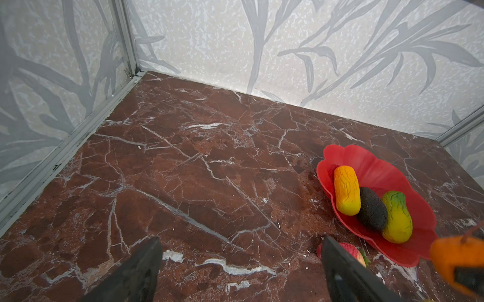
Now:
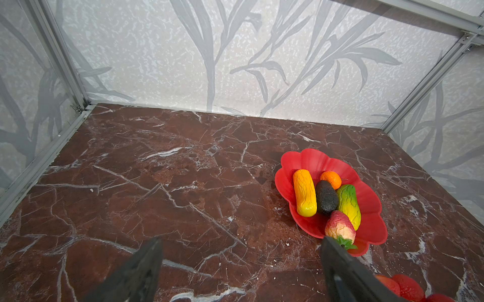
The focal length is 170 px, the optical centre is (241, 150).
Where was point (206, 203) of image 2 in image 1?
[242, 180]
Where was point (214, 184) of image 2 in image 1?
[251, 163]
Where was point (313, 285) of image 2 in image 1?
hidden
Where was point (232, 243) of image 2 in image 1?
[265, 224]
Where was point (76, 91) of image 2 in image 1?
[131, 57]
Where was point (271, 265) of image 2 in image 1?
[304, 254]
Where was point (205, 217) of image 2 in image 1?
[240, 193]
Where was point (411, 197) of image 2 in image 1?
[470, 221]
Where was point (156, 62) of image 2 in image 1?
[206, 35]
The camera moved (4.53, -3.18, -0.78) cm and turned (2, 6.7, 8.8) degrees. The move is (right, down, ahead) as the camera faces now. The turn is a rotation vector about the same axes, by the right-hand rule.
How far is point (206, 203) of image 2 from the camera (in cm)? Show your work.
Match in image 1: (242, 180)
Lens distortion: small
With the camera's turn undone = (242, 180) rotated by (-2, -6.7, -8.8) degrees = (227, 187)
Parallax in x = 227 - 206 = 21 px
Pixels from centre = 227 - 241 = -14 px
Depth = (focal length * move right - pixels from centre * move ahead) / parallax = (170 * 4.53 - (-14) * (-0.78)) / 21 = (770.1 - 10.92) / 21 = 759.18 / 21 = 36.2 cm
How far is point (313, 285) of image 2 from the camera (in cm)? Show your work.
Match in image 1: hidden, so can't triangulate
Estimated depth: about 30.1 cm
